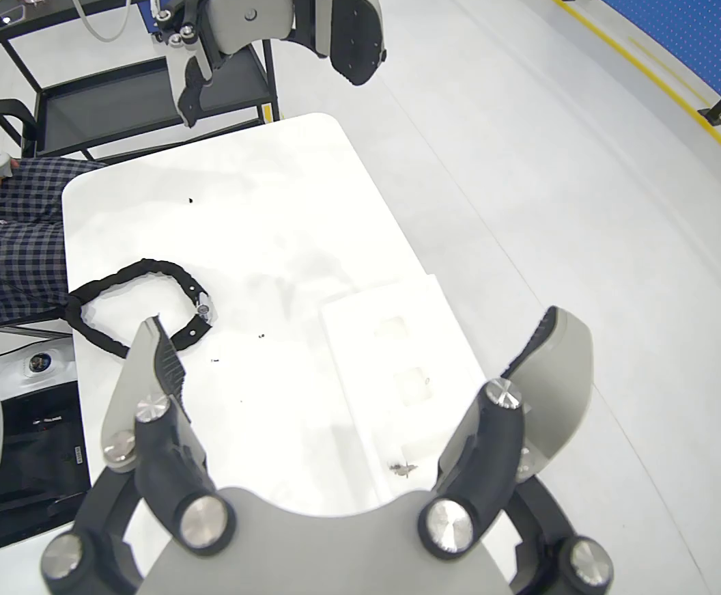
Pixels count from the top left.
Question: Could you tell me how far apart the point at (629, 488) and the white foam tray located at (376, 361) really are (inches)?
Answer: About 45.9in.

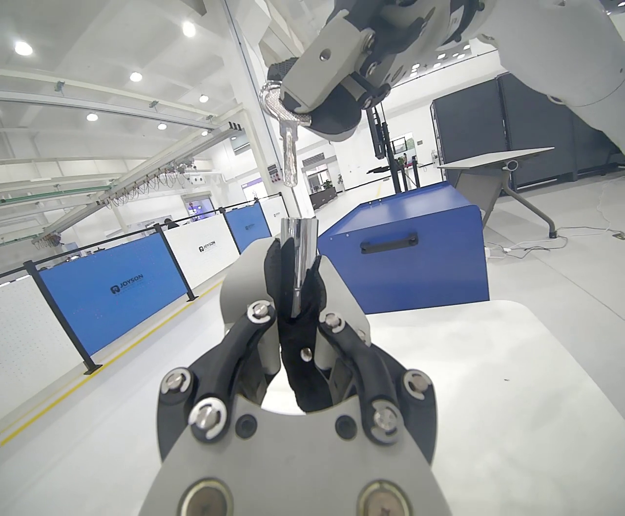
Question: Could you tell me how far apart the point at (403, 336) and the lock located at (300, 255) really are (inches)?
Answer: About 18.6in.

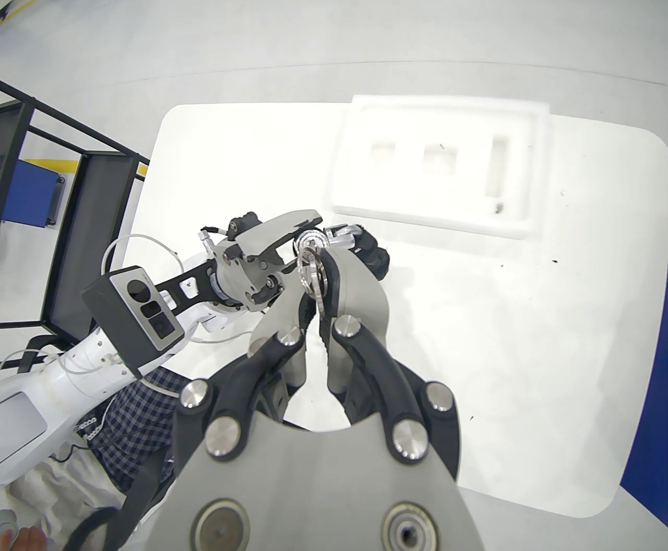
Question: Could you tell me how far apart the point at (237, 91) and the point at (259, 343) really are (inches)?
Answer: About 67.2in.

